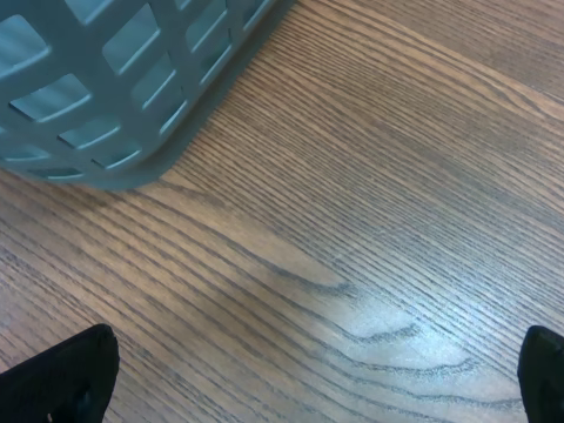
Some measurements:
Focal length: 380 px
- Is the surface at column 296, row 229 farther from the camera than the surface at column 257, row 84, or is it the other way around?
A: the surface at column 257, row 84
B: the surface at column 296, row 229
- A: the surface at column 257, row 84
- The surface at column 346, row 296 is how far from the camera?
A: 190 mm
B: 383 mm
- A: 190 mm
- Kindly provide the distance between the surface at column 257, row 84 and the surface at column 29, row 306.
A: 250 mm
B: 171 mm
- B: 171 mm
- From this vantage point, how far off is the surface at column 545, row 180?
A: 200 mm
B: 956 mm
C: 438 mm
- A: 200 mm
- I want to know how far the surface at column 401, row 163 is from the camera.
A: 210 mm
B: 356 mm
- A: 210 mm
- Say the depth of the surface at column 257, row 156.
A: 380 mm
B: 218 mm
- B: 218 mm
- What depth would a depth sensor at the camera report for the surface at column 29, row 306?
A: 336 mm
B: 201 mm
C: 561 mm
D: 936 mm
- B: 201 mm
